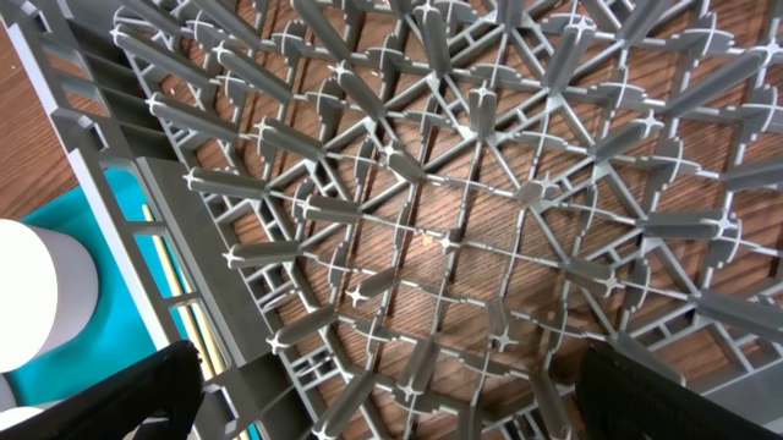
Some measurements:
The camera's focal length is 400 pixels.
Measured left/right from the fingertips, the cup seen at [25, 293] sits 11.0 inches to the left.
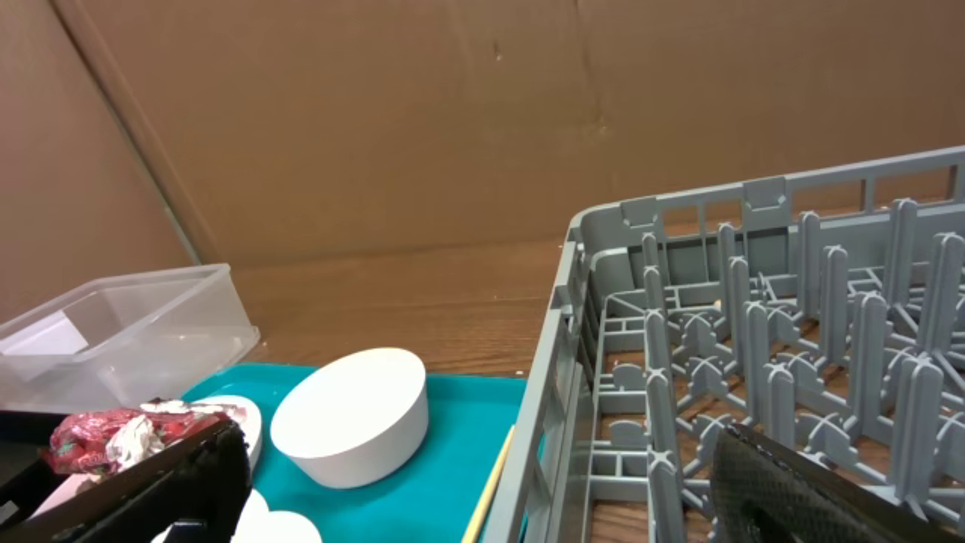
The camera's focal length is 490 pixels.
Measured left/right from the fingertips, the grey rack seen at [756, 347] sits 6.0 inches to the right.
